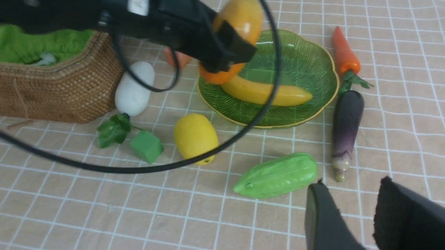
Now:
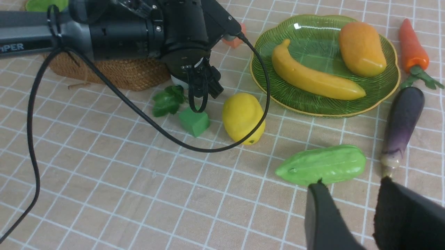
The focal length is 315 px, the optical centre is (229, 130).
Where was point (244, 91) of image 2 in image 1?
[195, 110]
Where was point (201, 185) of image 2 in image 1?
[161, 213]
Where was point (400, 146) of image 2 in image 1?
[347, 148]
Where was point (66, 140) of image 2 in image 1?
[13, 184]
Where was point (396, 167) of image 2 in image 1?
[346, 168]
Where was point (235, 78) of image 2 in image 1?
[184, 99]
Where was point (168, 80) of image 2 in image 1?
[114, 108]
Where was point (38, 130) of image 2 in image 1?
out of view
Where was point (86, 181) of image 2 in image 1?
[37, 225]
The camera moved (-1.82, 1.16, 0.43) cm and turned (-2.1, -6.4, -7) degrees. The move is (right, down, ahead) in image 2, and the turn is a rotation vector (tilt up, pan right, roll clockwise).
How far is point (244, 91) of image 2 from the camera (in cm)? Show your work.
Match in image 1: (195, 110)
Lens distortion: small
With the camera's turn undone = (195, 110) rotated by (2.1, 6.4, 7) degrees = (234, 97)
Parallax in x = 234 − 244 = -10 px
Pixels from centre = 234 − 229 = 5 px
Depth = (focal length × move right − pixels from centre × move ahead) ÷ parallax = (315 × (-1.82) − 5 × 0.43) ÷ (-10) = (-573.3 − 2.15) ÷ (-10) = -575.45 ÷ (-10) = 57.5 cm
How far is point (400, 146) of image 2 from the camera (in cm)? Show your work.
Match in image 1: (347, 148)
Lens distortion: small
With the camera's turn undone = (347, 148) rotated by (2.1, 6.4, 7) degrees = (386, 154)
Parallax in x = 386 − 400 = -14 px
Pixels from centre = 386 − 229 = 157 px
Depth = (focal length × move right − pixels from centre × move ahead) ÷ parallax = (315 × (-1.82) − 157 × 0.43) ÷ (-14) = (-573.3 − 67.51) ÷ (-14) = -640.81 ÷ (-14) = 45.8 cm
